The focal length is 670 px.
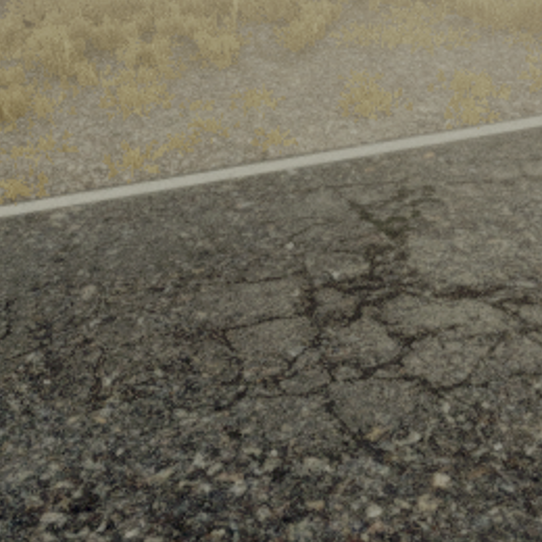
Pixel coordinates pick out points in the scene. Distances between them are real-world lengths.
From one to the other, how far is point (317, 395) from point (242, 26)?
5627 millimetres

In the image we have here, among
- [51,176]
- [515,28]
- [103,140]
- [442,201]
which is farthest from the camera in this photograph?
[515,28]

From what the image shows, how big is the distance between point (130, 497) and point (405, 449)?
1637 mm

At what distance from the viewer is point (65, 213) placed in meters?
5.78

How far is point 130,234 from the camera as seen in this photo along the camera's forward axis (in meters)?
5.56

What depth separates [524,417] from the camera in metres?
4.40

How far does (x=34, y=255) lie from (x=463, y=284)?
3.37 m

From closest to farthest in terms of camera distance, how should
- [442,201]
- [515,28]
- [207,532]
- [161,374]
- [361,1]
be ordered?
[207,532], [161,374], [442,201], [515,28], [361,1]

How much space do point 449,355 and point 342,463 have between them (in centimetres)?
108

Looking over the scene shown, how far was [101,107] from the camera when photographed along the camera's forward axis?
7.17m

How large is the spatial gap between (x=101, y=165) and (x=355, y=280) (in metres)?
2.89

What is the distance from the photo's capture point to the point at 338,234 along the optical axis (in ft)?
18.1

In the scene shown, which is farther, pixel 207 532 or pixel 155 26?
pixel 155 26

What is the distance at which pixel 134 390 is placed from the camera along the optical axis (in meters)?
4.50

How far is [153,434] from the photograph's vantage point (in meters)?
4.29

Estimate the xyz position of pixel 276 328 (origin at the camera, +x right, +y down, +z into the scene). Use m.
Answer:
(0.01, 0.37, 4.86)

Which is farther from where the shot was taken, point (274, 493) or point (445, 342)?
point (445, 342)

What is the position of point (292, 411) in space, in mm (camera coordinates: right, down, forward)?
(109, 847, 4410)

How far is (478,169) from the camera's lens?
610 centimetres

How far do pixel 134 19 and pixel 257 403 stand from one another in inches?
230

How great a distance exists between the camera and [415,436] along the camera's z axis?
4313mm

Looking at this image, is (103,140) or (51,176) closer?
(51,176)

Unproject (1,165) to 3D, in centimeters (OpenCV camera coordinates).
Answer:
(-279, -109, 651)
